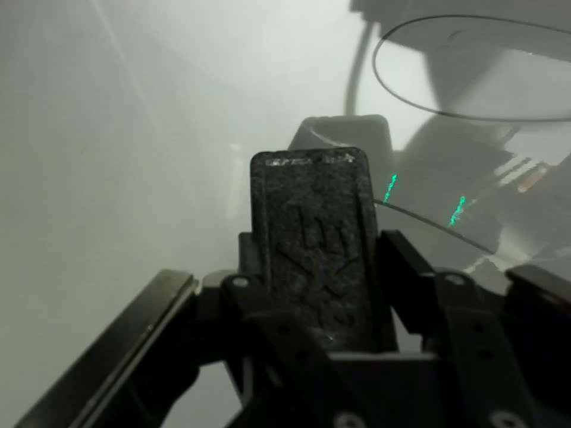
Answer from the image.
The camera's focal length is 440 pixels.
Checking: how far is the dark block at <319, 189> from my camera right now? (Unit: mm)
Depth: 170 mm.

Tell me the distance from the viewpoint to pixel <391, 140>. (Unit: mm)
Somewhere near 267 mm.

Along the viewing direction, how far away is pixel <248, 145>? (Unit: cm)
27.9 cm, roughly.

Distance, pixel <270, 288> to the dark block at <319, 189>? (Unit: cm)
They're about 4.4 cm apart.

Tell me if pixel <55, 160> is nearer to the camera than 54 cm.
yes

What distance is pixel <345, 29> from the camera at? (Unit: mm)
Roughly 315 mm from the viewpoint.

